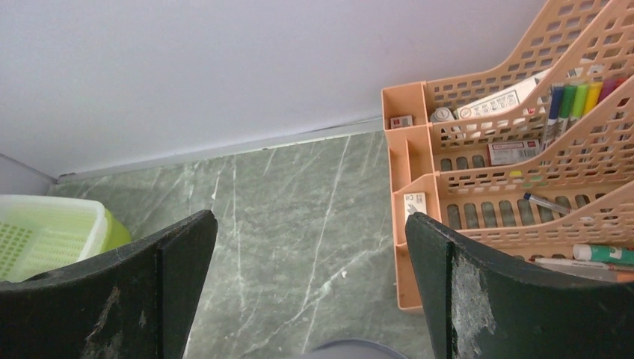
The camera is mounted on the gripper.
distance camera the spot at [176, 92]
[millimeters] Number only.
561
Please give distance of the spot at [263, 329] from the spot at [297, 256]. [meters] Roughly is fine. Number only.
0.12
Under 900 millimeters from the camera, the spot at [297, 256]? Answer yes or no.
yes
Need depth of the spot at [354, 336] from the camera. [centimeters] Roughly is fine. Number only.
45
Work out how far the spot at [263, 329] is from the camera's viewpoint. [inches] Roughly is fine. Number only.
19
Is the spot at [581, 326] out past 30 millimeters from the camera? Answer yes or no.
yes
